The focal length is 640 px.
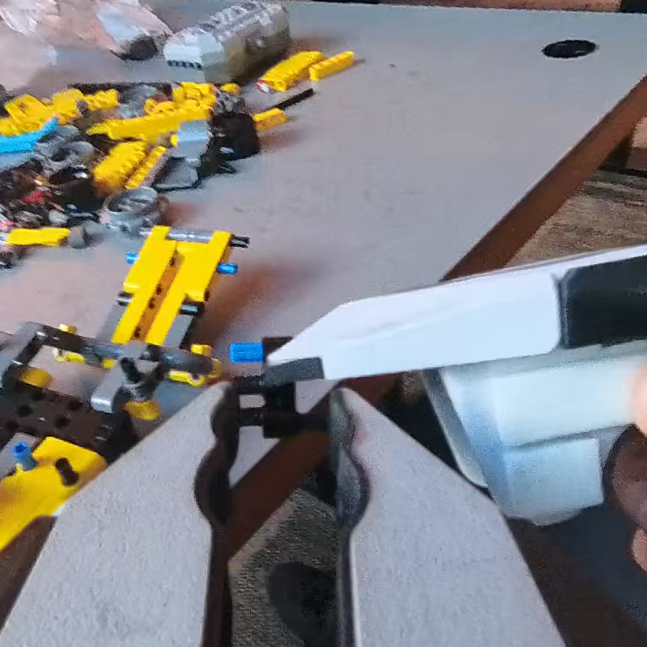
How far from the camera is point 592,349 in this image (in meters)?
0.14

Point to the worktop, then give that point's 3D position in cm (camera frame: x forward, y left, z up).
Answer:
(471, 120), at (43.5, -8.8, 11.7)

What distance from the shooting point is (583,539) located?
274mm

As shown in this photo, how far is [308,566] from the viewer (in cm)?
87.2

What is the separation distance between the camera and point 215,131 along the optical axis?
431mm

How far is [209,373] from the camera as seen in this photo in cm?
24.0

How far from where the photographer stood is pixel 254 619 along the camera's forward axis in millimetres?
869
